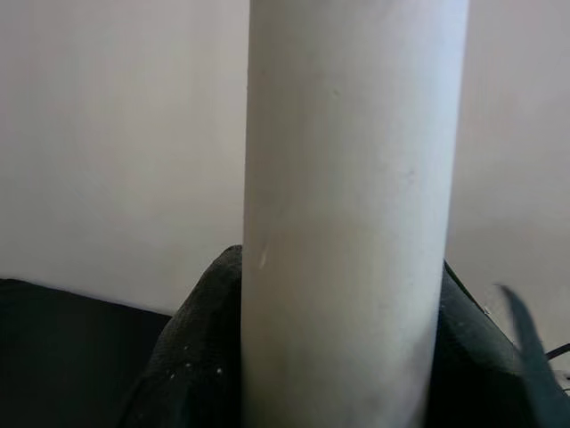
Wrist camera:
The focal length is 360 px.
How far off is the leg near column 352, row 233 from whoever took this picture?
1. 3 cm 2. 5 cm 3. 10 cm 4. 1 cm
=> 2
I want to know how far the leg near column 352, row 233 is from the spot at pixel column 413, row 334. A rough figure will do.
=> 2 cm
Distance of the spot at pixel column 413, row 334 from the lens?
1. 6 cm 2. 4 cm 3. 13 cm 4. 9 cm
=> 1
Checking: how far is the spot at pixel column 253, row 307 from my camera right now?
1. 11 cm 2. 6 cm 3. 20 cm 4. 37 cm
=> 2
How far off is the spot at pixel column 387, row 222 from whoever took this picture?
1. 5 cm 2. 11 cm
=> 1
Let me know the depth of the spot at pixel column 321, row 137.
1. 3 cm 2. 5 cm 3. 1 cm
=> 2
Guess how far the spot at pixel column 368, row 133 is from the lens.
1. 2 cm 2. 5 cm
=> 2
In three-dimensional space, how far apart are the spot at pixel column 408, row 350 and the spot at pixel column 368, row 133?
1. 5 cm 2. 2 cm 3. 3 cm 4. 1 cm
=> 3
